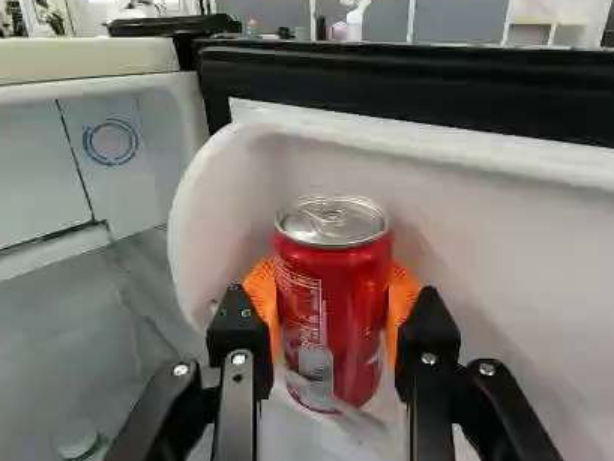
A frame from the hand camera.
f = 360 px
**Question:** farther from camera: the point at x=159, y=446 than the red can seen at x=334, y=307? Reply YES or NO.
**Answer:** NO

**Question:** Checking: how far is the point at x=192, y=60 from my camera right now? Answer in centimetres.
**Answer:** It's about 23.2 cm away.

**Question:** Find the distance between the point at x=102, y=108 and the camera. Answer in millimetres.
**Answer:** I'd estimate 294 mm.

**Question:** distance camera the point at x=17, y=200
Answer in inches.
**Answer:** Roughly 11.1 in.

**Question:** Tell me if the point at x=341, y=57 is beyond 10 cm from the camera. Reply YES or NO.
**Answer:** YES

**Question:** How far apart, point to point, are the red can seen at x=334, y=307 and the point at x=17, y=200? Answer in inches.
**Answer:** Looks like 10.2 in.

